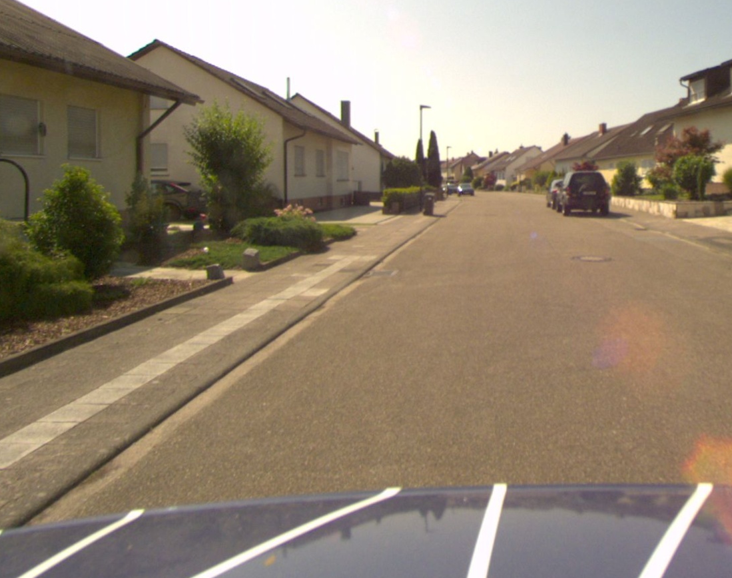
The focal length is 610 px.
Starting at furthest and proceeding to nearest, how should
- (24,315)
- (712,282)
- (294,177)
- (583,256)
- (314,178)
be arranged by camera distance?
(314,178) → (294,177) → (583,256) → (712,282) → (24,315)

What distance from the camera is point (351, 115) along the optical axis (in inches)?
1994

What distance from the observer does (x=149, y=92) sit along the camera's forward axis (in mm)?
15027

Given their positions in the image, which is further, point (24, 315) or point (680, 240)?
point (680, 240)

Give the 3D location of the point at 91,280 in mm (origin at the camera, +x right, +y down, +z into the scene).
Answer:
(-3219, -211, 8520)

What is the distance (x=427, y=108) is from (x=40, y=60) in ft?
63.2

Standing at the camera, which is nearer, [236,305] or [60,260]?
[60,260]

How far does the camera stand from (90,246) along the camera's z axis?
8531 millimetres

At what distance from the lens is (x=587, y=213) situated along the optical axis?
2361 centimetres

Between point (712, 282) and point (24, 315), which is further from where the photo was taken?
point (712, 282)

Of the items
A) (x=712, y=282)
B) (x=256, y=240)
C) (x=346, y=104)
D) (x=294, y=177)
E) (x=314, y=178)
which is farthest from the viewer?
(x=346, y=104)

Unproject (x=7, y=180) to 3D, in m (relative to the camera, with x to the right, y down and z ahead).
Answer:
(-6.56, -2.21, 13.19)

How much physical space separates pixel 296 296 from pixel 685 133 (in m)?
22.6

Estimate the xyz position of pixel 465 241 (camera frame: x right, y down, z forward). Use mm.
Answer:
(2715, -1248, 15783)

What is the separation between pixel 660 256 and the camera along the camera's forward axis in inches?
437

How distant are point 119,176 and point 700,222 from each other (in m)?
16.0

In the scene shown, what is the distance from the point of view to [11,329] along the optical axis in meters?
7.10

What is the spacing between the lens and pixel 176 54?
25.9 meters

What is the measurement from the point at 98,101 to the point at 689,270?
536 inches

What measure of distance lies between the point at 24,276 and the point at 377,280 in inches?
198

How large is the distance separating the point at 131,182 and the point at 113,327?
1043 centimetres

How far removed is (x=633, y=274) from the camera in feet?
30.5

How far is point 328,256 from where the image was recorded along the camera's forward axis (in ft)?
45.1
